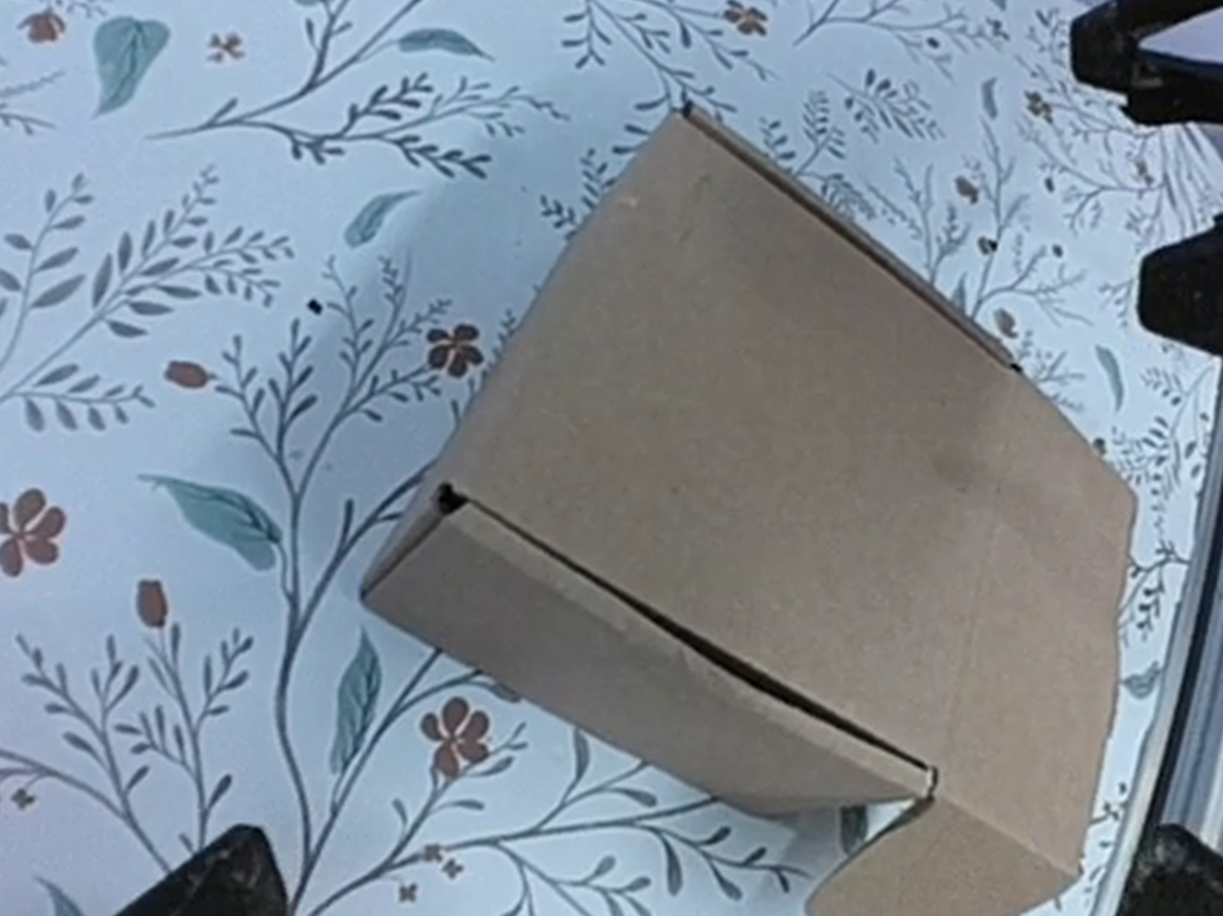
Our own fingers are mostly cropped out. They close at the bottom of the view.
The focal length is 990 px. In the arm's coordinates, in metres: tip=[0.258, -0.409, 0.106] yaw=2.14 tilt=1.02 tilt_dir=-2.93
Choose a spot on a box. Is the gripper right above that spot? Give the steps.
Box: pixel (753, 515)
Where the gripper would land: (440, 878)
Offset right in the picture ≈ 0.034 m
Offset up in the picture ≈ 0.064 m
Picture right, in the arm's axes = (cos(yaw), sin(yaw)) = (cos(2.14), sin(2.14)) = (-0.539, 0.842)
Picture up, in the arm's axes = (-sin(yaw), cos(yaw)) = (-0.842, -0.539)
Move = offset right × picture right + offset up × picture up = 0.034 × (-0.539, 0.842) + 0.064 × (-0.842, -0.539) = (-0.072, -0.006) m
Goal = tip + move = (0.258, -0.409) + (-0.072, -0.006) = (0.186, -0.415) m
Distance to move = √((-0.072)² + (-0.006)²) = 0.072 m
Lined up (within 0.02 m)? 0.072 ≥ 0.02, so no
